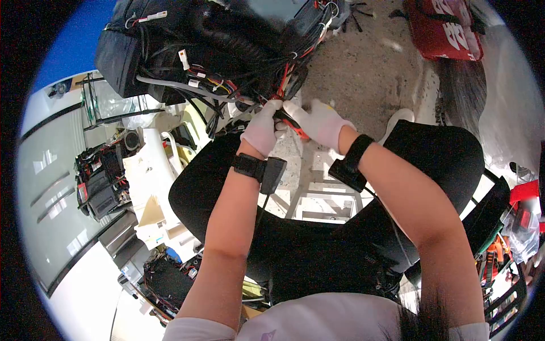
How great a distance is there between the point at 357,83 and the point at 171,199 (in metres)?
0.71

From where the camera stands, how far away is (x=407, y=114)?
0.52 m

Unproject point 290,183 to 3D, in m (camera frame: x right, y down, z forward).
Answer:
(0.026, 0.016, 0.824)

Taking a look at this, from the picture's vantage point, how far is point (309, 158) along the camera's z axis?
74.3 centimetres

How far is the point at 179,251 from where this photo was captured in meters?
0.54

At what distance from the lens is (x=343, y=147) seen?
247 mm

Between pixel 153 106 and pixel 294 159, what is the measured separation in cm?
86.9

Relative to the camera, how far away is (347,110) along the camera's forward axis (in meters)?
0.63

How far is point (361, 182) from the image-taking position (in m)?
0.28

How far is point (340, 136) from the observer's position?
0.25m

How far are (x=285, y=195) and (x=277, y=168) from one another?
1.780 feet

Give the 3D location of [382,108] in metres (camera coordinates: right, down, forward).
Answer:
(0.382, -0.280, 0.569)

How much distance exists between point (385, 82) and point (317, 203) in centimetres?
62.8

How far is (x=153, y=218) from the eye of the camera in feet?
2.93

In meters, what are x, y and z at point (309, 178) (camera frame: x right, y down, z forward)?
(0.110, -0.007, 0.780)

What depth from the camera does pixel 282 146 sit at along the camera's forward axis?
2.480 ft
